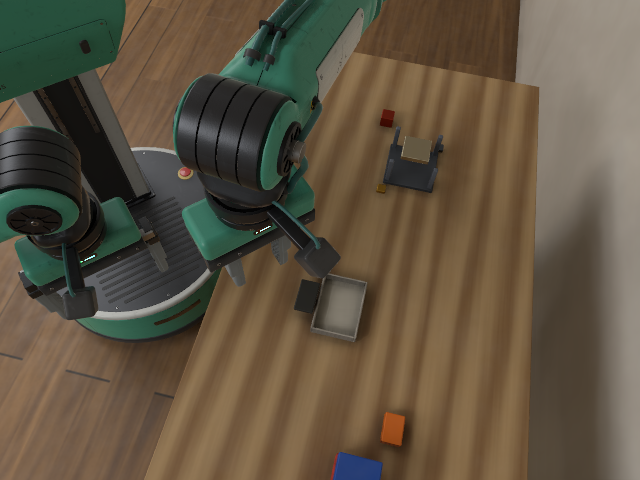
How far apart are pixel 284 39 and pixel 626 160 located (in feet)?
3.022

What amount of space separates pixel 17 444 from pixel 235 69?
4.874 feet

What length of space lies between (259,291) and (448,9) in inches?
83.32

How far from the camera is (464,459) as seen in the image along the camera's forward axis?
70.3cm

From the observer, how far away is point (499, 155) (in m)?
0.968

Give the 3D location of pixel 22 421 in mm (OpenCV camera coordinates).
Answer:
(-849, 518, 1465)

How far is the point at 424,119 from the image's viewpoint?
1.006 metres

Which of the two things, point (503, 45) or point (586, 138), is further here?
point (503, 45)

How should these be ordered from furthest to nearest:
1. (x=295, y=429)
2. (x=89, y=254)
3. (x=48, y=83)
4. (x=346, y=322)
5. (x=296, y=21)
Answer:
1. (x=48, y=83)
2. (x=346, y=322)
3. (x=295, y=429)
4. (x=89, y=254)
5. (x=296, y=21)

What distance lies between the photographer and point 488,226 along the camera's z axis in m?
0.889

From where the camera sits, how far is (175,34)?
2.281 meters

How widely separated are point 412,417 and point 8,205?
0.570 meters

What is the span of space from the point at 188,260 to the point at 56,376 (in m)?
0.553

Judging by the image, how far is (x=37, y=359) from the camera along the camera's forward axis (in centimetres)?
155.3

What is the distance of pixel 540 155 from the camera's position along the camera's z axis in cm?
162.4

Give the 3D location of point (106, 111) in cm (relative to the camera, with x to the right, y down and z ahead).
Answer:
(-50.5, -30.4, 121.4)

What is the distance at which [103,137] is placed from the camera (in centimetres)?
126.9

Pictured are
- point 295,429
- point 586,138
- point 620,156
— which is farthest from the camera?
point 586,138

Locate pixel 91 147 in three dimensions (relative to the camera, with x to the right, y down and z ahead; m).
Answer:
(-0.566, -0.229, 1.273)

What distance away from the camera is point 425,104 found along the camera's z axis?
3.366 feet

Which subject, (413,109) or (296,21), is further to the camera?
(413,109)

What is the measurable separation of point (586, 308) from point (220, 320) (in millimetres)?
769

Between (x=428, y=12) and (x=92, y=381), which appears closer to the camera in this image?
(x=92, y=381)
